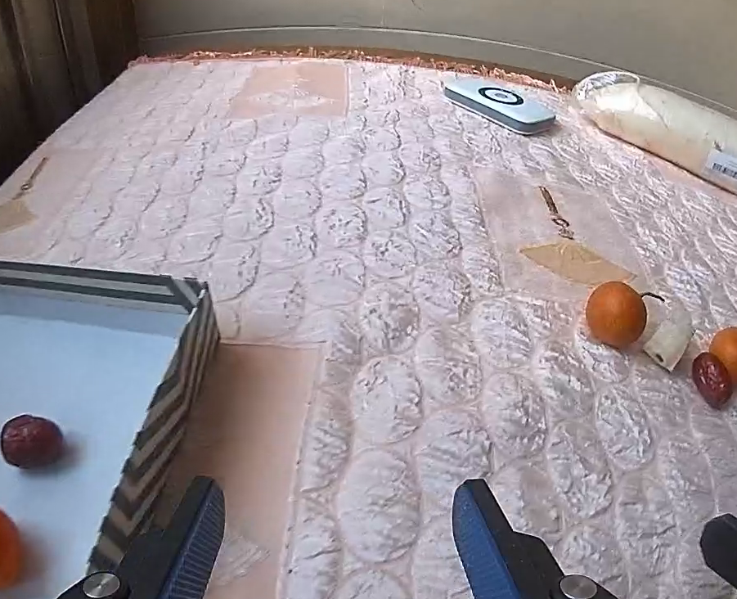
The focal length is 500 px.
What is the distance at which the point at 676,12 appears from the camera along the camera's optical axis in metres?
0.598

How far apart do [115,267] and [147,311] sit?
0.066 metres

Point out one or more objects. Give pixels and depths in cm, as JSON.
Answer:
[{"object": "quilted pink mattress", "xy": [424, 293], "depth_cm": 25.3}]

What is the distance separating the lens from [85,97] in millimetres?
606

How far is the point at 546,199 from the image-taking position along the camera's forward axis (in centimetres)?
33.5

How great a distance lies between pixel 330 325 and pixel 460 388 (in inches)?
2.59

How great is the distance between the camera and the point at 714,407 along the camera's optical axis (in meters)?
0.213

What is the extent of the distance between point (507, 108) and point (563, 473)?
32.9 centimetres

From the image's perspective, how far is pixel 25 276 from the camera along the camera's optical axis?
0.203 metres

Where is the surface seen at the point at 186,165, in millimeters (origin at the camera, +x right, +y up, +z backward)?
(-127, 99, -336)

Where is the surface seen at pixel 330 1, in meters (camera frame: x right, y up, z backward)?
(-0.048, 0.442, -0.647)

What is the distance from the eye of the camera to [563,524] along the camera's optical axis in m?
0.169

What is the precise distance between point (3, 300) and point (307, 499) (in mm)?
191

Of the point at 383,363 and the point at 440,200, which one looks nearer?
the point at 383,363

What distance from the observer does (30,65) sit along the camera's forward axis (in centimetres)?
46.7

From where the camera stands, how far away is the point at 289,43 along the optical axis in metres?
0.686

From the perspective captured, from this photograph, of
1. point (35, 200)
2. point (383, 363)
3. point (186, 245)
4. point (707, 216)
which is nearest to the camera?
point (383, 363)

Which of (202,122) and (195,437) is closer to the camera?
(195,437)
